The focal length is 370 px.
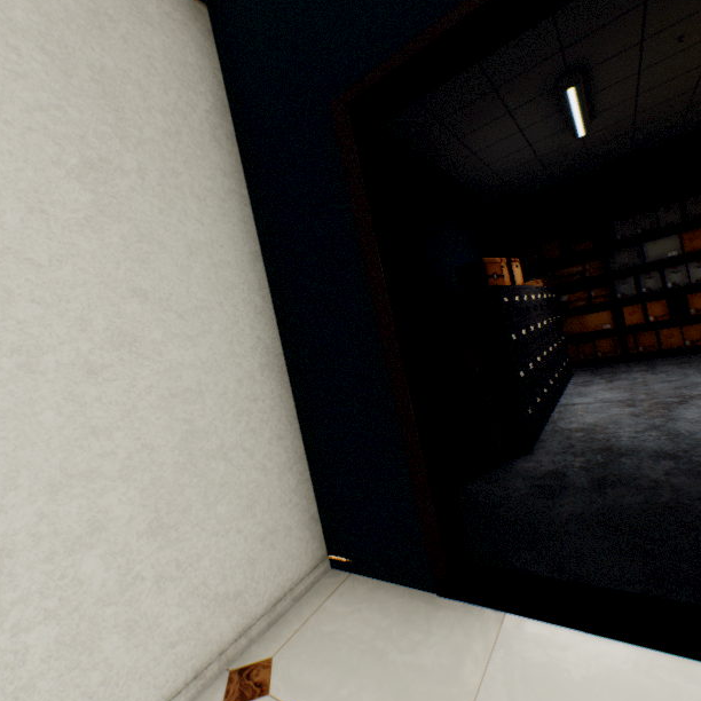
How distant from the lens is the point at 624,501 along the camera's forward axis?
193cm

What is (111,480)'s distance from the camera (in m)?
1.24

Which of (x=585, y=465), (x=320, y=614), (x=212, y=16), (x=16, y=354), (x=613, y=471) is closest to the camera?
(x=16, y=354)

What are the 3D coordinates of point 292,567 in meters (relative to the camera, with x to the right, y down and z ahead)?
(-0.28, 1.03, 1.75)

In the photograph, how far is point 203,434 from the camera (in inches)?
59.6

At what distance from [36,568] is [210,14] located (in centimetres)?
253

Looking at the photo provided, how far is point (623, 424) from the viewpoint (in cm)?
301

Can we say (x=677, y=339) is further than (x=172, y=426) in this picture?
Yes

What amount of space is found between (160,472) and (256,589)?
26.9 inches

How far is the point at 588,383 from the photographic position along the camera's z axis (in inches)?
184

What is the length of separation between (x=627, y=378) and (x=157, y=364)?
516 cm

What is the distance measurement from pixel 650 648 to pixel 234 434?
5.30ft

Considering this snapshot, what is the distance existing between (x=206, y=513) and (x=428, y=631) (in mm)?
962

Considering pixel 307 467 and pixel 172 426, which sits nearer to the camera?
pixel 172 426

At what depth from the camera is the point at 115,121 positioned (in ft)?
4.73

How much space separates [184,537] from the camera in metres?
1.39

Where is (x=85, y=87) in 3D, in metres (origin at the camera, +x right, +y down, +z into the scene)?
(-0.99, -0.98, 1.37)

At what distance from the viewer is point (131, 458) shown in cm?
129

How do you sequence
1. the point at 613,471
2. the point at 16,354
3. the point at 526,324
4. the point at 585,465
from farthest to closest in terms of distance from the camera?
the point at 526,324
the point at 585,465
the point at 613,471
the point at 16,354

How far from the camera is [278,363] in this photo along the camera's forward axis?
189cm

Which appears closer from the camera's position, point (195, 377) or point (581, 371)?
point (195, 377)

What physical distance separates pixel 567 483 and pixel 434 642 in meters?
1.39

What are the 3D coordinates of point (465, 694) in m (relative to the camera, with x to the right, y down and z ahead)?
(0.35, 1.04, 1.11)
